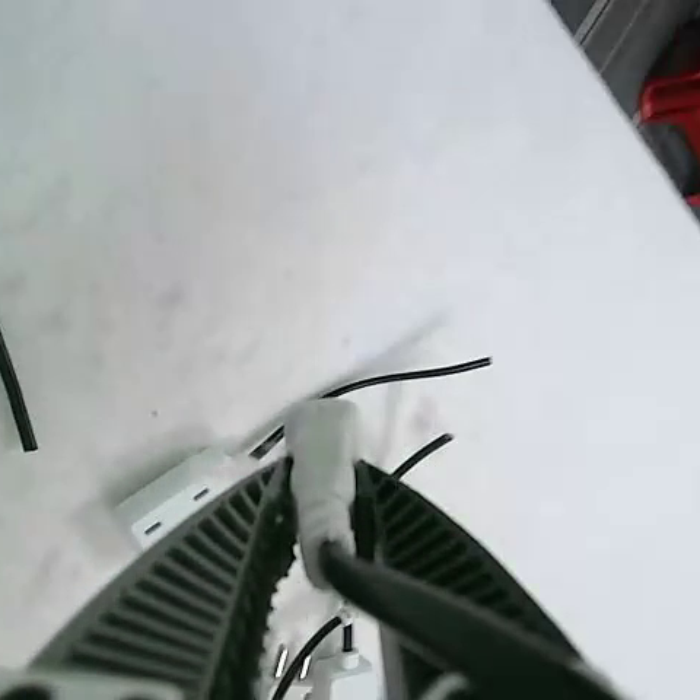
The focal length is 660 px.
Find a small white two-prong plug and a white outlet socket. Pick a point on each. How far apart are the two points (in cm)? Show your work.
Small white two-prong plug: pixel (321, 473), depth ≈ 11.7 cm
White outlet socket: pixel (185, 498), depth ≈ 29.1 cm
Difference across the image ≈ 8.1 cm
Depth difference = 29.1 - 11.7 = 17.4 cm
Straight-line distance = √(difference across the image² + depth difference²) = √(8.1² + 17.4²) = 19.2 cm
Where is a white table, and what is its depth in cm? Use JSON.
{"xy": [253, 175], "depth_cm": 29.3}
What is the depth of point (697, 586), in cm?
49.1
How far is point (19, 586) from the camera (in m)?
0.262
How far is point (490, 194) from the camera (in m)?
0.362
